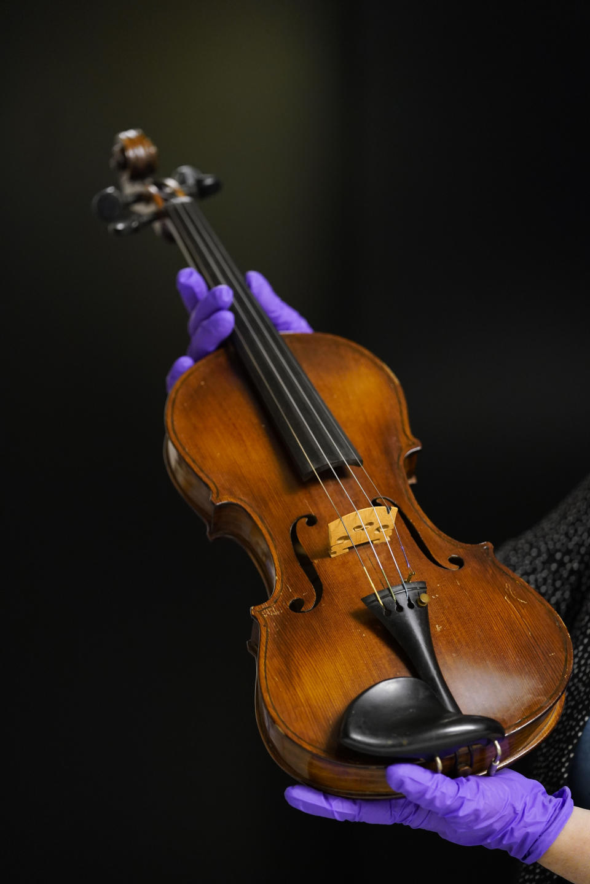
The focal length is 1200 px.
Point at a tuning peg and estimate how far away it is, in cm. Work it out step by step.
Position in the image: (113, 203)
Opposite edges: (92, 209), (144, 195)
Span in pixels = sqrt((144 - 92)^2 + (209 - 195)^2) = 54 px
Real span: about 4.8 cm
Distance = focal length * real span / span in pixels = 1200 * 4.8 / 54 = 106.7 cm
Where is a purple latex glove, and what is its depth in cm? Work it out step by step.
Position in the image: (457, 809)
Opposite edges: (285, 793), (569, 817)
Span in pixels = sqrt((569 - 285)^2 + (817 - 793)^2) = 285 px
Real span: about 16.9 cm
Distance = focal length * real span / span in pixels = 1200 * 16.9 / 285 = 71.2 cm
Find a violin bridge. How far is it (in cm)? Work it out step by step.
Position in the image: (361, 528)
Opposite edges: (329, 541), (396, 512)
Span in pixels = sqrt((396 - 329)^2 + (541 - 512)^2) = 73 px
Real span: about 4.7 cm
Distance = focal length * real span / span in pixels = 1200 * 4.7 / 73 = 77.3 cm
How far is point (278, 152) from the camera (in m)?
1.318
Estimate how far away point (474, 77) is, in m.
1.195
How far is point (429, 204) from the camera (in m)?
1.279
